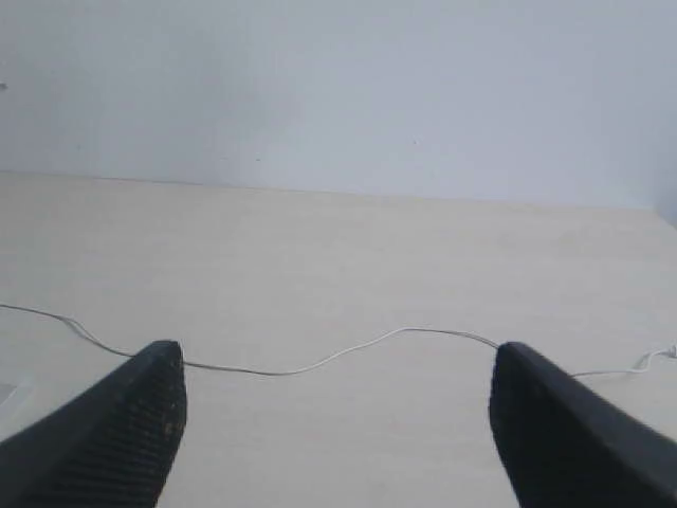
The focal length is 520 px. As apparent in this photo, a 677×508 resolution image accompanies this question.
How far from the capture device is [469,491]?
0.32 m

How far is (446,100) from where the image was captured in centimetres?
65.9

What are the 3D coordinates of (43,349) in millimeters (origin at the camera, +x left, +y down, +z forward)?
(231, 92, 416)

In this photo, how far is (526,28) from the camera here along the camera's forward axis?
61.5 cm

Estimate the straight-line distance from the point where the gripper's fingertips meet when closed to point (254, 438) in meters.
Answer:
0.26

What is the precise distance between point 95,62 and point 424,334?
1.737 ft

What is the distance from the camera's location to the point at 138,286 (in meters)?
0.50

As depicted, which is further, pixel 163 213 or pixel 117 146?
pixel 117 146

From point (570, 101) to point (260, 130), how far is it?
0.39m

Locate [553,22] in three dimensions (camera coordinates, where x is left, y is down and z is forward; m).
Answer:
(-0.251, -0.245, 0.611)

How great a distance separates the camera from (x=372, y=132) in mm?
685

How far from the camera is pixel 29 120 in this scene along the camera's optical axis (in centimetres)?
70.5

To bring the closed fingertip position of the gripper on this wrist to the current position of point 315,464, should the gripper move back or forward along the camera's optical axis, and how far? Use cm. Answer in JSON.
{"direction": "forward", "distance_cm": 21.5}

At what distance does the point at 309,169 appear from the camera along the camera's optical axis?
0.71 meters

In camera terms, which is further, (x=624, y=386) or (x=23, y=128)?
(x=23, y=128)

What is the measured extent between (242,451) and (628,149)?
0.60 metres

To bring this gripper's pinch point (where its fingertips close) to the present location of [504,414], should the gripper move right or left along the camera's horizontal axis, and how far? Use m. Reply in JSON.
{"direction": "right", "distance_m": 0.033}

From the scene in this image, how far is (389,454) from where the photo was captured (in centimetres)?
34.5

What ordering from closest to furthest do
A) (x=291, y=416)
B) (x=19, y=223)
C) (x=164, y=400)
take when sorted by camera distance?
1. (x=164, y=400)
2. (x=291, y=416)
3. (x=19, y=223)

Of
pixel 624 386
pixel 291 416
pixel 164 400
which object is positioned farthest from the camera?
pixel 624 386

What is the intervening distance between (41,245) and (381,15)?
0.46 metres

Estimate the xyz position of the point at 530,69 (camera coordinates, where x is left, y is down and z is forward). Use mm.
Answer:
(-234, -199, 636)

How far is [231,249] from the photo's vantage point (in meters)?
0.57

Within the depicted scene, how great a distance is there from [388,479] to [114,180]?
567 millimetres

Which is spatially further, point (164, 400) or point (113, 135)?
point (113, 135)

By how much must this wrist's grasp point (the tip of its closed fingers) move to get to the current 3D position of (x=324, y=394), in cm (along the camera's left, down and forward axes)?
(0.9, 8.8, 26.8)

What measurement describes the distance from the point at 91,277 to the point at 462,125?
1.538 ft
